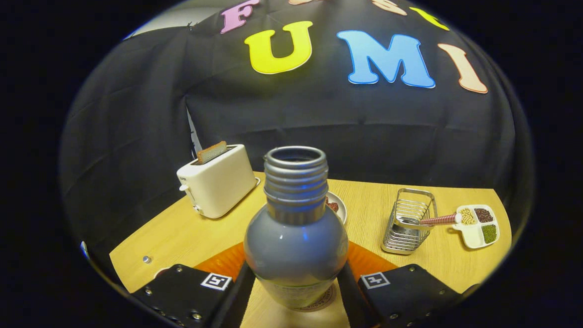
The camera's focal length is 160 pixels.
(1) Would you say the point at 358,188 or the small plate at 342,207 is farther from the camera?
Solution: point at 358,188
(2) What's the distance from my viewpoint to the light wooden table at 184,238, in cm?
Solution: 32.9
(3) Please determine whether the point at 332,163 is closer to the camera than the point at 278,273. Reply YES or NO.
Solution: NO
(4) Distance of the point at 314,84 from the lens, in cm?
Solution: 49.6
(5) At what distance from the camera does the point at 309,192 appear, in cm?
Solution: 7.1
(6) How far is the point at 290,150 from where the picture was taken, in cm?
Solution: 8.7
